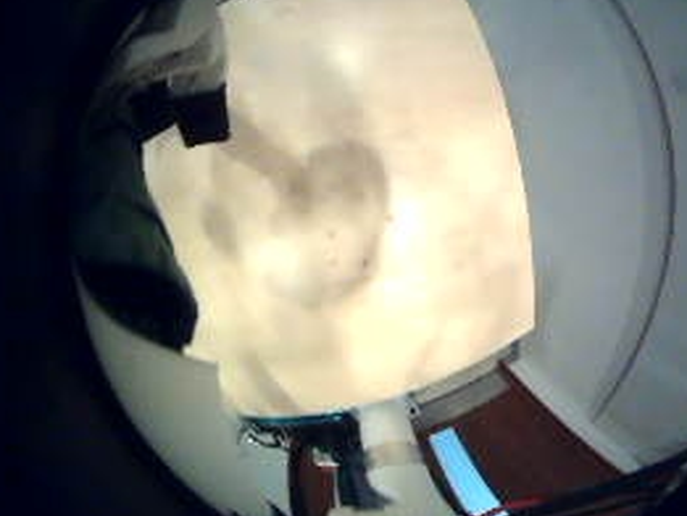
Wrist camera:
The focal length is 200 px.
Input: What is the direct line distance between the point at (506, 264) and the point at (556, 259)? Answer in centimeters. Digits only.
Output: 64.5
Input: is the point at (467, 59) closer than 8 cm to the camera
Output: no
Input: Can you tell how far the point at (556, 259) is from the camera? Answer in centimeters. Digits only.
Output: 48.9
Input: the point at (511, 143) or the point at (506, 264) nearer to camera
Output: point at (511, 143)
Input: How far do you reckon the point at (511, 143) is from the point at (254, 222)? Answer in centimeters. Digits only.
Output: 37.0
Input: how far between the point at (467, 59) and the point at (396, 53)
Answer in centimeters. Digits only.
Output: 10.7
